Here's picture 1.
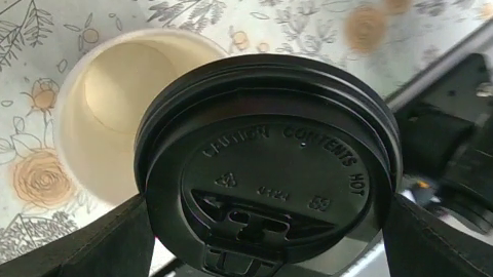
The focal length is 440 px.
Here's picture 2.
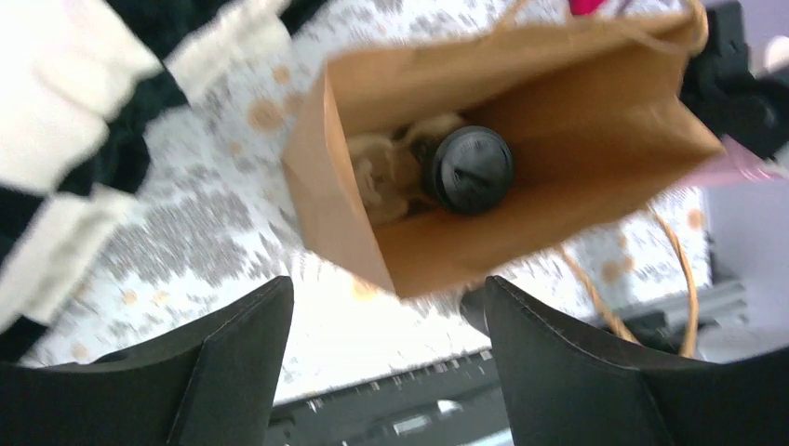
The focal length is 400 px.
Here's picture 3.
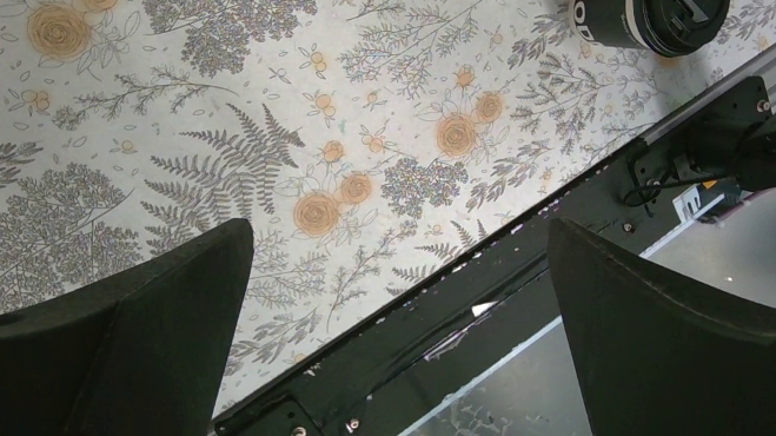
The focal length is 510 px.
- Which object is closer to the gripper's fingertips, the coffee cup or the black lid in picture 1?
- The black lid.
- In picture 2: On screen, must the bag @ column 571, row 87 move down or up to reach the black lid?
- Down.
